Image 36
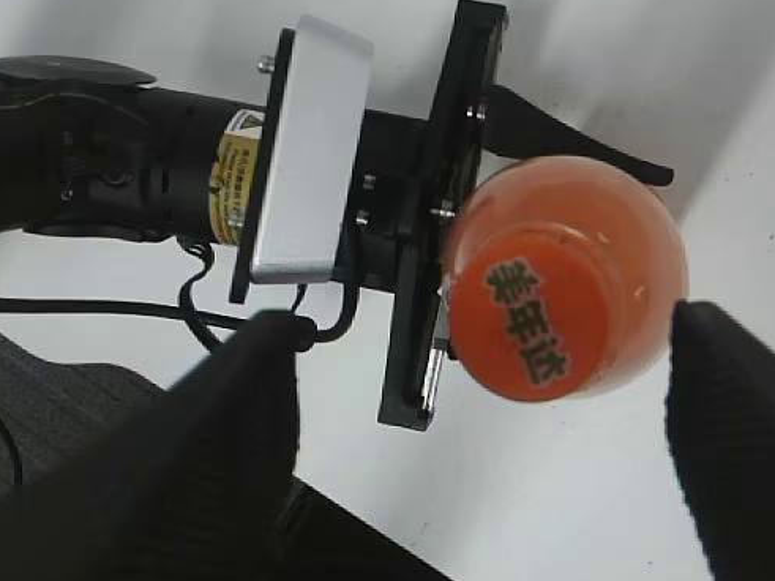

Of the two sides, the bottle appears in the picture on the right.
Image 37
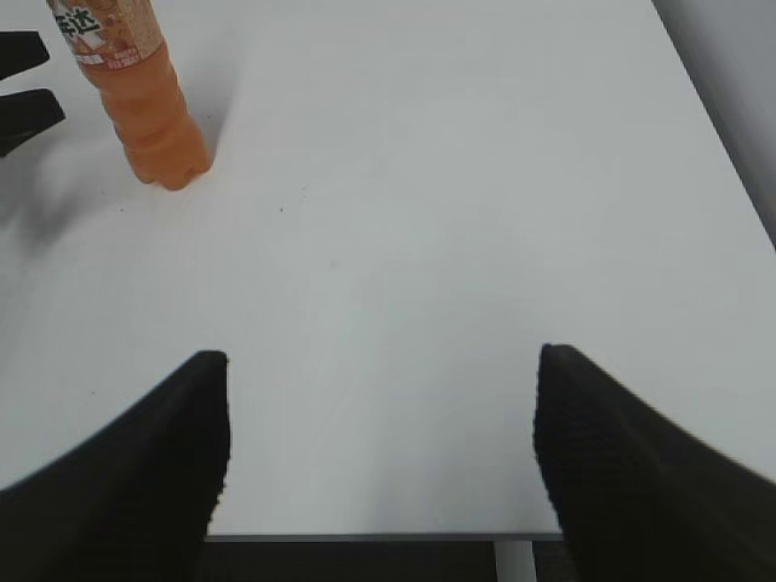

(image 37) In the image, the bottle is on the left.
